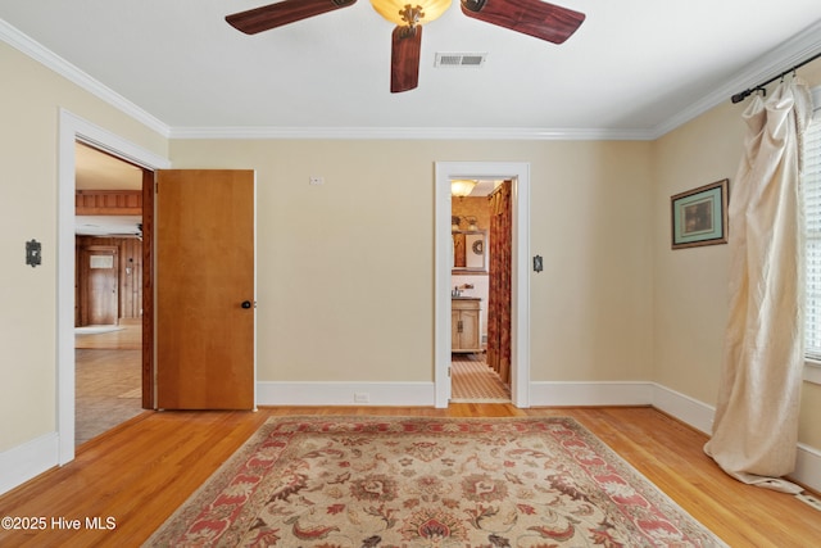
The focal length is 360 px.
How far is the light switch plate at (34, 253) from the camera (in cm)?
218.5
